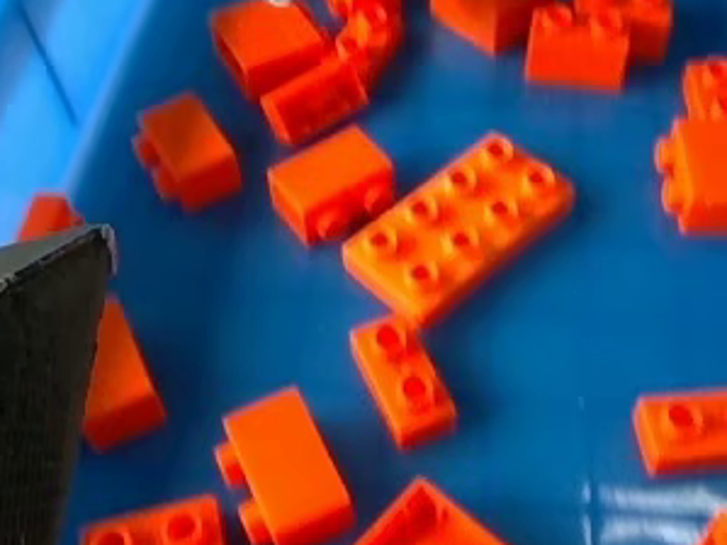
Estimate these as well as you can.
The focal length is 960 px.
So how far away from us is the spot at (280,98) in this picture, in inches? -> ~10.8 inches
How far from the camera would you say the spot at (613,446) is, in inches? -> ~8.8 inches
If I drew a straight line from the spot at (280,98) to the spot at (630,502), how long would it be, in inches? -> ~5.6 inches
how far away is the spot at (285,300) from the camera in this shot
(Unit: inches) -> ~9.9 inches
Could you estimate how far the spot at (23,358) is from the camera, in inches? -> ~3.0 inches
